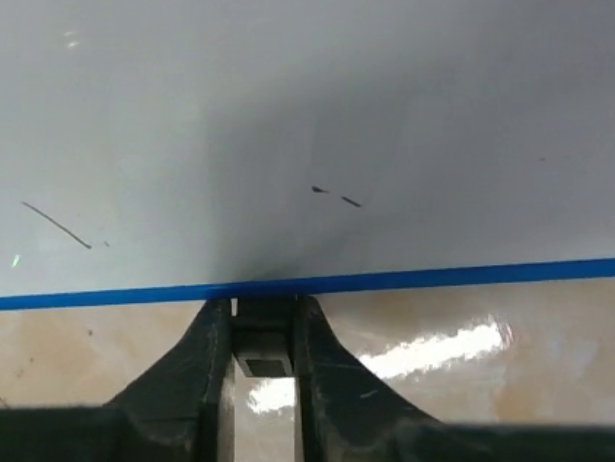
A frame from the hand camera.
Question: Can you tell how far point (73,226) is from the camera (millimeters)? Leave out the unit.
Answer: 166

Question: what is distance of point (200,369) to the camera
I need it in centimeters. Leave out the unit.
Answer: 9.3

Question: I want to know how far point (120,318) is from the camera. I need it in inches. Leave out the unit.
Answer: 6.5

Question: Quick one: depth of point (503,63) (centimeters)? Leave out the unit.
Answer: 13.1

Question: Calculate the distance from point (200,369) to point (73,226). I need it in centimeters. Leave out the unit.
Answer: 9.4

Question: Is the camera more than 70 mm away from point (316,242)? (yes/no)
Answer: yes

